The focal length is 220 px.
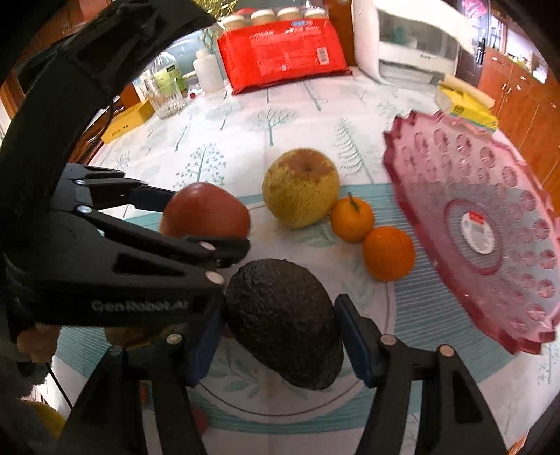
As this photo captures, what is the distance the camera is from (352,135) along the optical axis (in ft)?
0.869

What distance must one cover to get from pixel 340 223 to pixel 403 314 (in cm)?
9.4

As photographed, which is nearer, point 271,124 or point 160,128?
point 271,124

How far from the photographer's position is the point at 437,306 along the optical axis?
144mm

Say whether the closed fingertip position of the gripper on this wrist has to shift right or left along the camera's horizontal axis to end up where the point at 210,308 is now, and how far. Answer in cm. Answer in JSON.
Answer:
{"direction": "left", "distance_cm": 3.5}

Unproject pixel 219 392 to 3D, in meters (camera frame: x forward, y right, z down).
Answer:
(0.137, -0.049, 0.123)

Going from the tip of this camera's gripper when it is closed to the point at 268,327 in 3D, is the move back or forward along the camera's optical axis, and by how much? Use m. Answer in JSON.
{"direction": "back", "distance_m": 0.035}

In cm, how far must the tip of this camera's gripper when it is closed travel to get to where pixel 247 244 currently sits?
4.2

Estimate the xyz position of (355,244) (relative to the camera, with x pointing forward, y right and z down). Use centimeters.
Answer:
(18.6, 6.8, 0.3)

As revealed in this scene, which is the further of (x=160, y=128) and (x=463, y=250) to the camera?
(x=160, y=128)

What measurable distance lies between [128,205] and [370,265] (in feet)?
1.078

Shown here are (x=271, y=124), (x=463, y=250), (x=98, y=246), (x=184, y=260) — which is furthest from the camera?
(x=271, y=124)

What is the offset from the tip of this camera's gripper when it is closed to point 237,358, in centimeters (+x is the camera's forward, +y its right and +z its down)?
(2.2, -3.5, 5.7)

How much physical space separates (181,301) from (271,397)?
0.395ft

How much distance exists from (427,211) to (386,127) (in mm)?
183

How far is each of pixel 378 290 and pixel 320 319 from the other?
91mm

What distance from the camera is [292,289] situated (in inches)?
4.05

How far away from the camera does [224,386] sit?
140 millimetres

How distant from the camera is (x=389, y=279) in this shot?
0.488 feet

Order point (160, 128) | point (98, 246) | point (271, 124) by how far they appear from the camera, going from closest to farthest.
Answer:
point (98, 246) < point (271, 124) < point (160, 128)

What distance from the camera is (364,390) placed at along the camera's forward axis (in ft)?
0.409

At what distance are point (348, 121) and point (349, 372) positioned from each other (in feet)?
1.073

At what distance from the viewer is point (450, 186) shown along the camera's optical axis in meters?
0.191

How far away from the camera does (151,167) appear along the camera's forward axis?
0.301m

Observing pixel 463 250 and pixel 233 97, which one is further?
pixel 233 97

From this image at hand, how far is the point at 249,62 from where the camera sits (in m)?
0.332

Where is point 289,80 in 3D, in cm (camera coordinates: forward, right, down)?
(39.0, 2.0, -36.8)
